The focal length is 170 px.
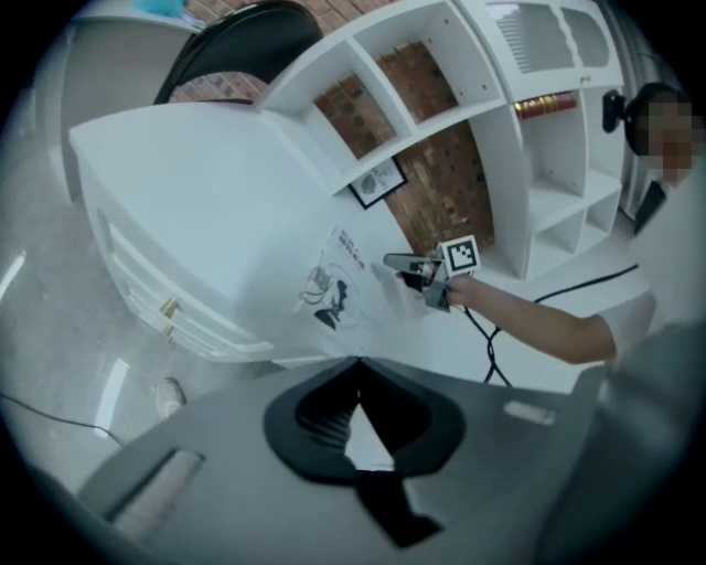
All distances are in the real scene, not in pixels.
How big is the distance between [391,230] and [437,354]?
72.6cm

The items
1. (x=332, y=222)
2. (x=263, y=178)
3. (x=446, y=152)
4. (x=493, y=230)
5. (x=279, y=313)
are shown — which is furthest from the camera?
(x=493, y=230)

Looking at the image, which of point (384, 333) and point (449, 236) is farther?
point (449, 236)

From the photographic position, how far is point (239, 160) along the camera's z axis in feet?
0.588

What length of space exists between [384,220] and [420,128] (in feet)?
1.297

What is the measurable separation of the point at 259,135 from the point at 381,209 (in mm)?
496

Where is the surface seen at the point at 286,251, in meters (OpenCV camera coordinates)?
(-0.087, -0.032, 0.199)

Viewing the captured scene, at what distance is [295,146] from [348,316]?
384 mm

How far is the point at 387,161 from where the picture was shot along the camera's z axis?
510mm

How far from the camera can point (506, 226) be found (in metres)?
0.529

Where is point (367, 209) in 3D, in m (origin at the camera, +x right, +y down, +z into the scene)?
(0.048, -0.266, 0.627)

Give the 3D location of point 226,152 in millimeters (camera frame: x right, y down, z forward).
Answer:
(-176, -169, 162)

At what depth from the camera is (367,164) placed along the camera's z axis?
34.0 centimetres

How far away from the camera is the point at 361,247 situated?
420mm

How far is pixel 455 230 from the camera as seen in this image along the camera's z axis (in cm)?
75.5

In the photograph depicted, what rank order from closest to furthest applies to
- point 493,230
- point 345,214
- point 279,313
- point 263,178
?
point 279,313 → point 263,178 → point 345,214 → point 493,230

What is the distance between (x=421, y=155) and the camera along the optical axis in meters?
0.534

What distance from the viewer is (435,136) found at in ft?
1.561

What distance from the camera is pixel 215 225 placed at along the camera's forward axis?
128 millimetres

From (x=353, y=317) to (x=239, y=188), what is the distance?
0.245 m

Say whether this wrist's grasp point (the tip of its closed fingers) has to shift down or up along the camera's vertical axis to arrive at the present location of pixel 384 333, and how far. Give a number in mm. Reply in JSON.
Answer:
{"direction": "down", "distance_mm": 70}

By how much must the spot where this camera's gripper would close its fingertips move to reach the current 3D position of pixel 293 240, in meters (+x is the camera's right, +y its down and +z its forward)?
(-0.093, -0.104, 0.109)

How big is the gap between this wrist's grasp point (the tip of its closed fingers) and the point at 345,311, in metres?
0.145

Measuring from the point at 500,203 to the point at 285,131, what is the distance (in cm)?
75.8

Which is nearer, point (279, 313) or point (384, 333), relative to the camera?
point (279, 313)

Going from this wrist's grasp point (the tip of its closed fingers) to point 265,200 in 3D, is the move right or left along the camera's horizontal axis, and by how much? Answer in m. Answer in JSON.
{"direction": "left", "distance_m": 0.130}

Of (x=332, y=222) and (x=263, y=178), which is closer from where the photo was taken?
(x=263, y=178)
